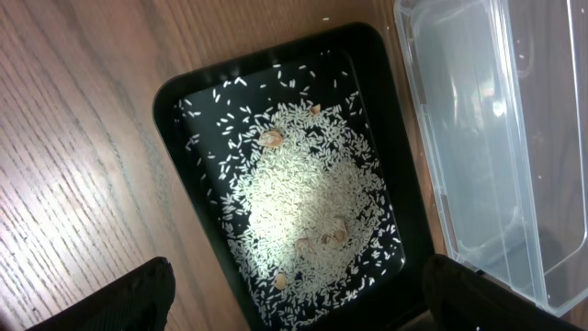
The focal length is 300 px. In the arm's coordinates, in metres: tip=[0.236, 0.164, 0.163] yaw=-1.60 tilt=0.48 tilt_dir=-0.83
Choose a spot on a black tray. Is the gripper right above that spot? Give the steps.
Black tray: pixel (384, 306)
Spot straight below the gripper: (225, 179)
Offset right in the image ≈ 0.163 m
Offset up in the image ≈ -0.146 m
Image right, in the arm's axes = (cos(yaw), sin(yaw)) = (cos(-1.60), sin(-1.60)) = (-0.029, -1.000)
Image up, in the arm's axes = (-sin(yaw), cos(yaw)) = (1.000, -0.029)
Move = offset right × image right + offset up × image up = 0.163 × (-0.029, -1.000) + (-0.146) × (1.000, -0.029) = (-0.151, -0.159) m
Goal = tip + move = (0.236, 0.164) + (-0.151, -0.159) = (0.085, 0.005) m
Distance to move = √((-0.151)² + (-0.159)²) = 0.219 m
Lined up (within 0.02 m)? 0.219 ≥ 0.02, so no
